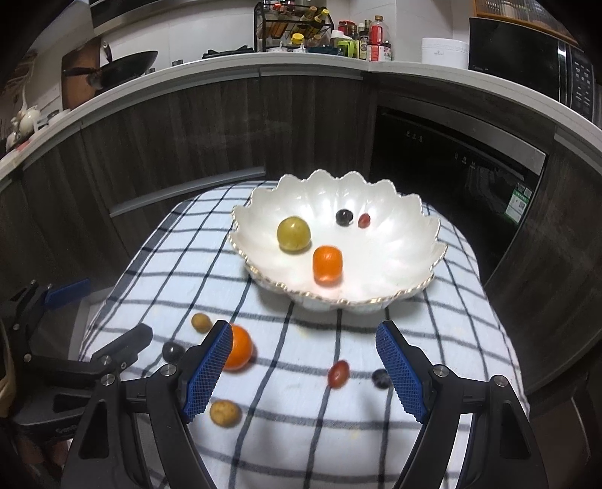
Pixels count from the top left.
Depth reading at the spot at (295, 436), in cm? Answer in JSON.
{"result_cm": 16.0}
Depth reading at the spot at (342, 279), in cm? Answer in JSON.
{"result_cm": 29.6}
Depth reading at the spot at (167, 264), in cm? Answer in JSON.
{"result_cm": 31.7}
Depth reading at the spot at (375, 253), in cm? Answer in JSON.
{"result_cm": 33.3}
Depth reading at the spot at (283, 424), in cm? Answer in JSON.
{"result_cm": 16.9}
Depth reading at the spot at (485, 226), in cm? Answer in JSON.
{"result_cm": 43.8}
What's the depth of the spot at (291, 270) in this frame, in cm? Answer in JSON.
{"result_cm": 30.7}
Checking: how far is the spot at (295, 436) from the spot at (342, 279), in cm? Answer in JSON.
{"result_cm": 19.6}
